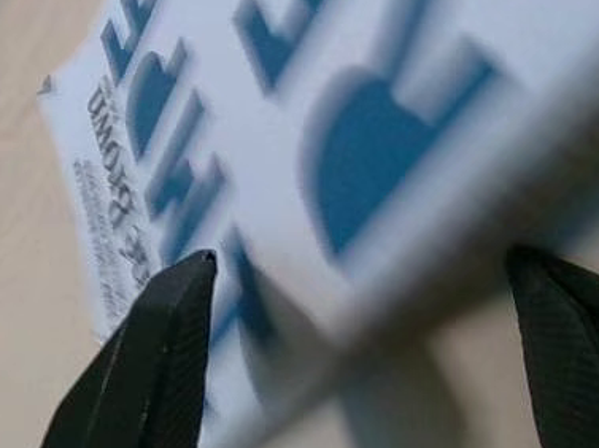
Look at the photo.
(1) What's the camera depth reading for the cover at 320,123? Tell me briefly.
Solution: About 10 cm from the camera.
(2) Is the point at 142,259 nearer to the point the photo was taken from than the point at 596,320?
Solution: no
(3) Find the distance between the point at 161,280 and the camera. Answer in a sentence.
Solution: It's roughly 9 cm from the lens.
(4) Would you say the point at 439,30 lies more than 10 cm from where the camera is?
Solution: no
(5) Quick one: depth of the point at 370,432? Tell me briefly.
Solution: Somewhere near 11 cm.
